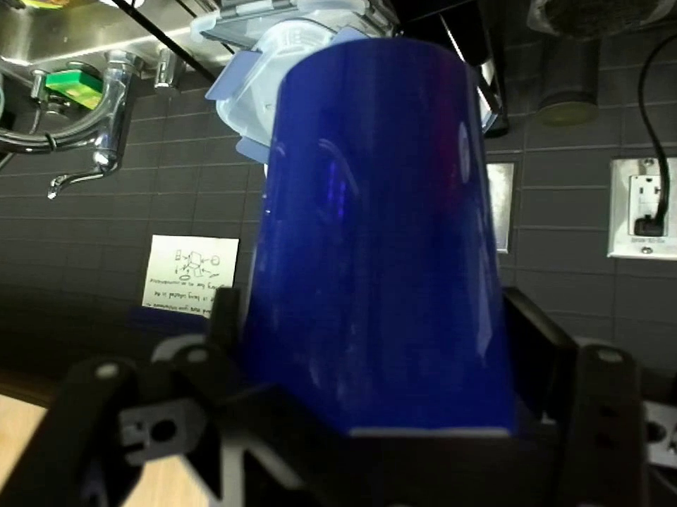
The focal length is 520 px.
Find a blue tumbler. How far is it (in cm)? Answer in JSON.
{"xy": [375, 329], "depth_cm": 11.7}
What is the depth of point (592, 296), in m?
0.550
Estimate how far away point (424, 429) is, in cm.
11.1
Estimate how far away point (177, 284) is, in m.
0.835
